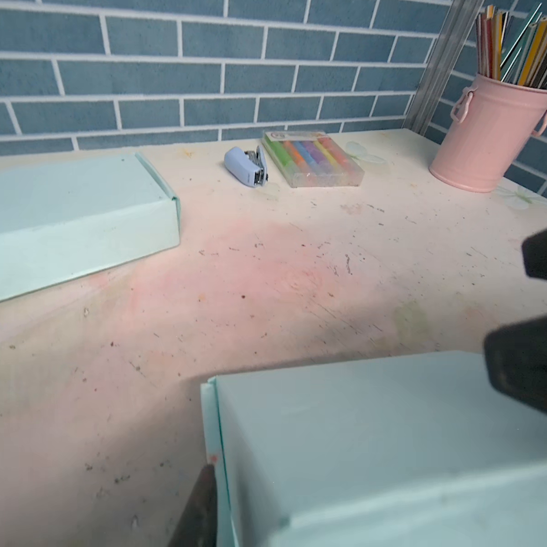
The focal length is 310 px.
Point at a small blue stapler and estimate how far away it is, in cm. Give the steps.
Location: (247, 164)
Edges: (227, 168), (266, 165)
Apparent size = √((266 - 227)² + (168 - 165)²) = 39 px
Actual size ≈ 5.1 cm
Depth = focal length × actual size / apparent size = 310 × 5.1 / 39 = 40.5 cm
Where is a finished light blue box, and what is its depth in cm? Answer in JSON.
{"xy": [49, 223], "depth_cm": 22.4}
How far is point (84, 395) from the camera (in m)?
0.183
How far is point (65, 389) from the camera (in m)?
0.185
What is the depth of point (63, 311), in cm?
22.5
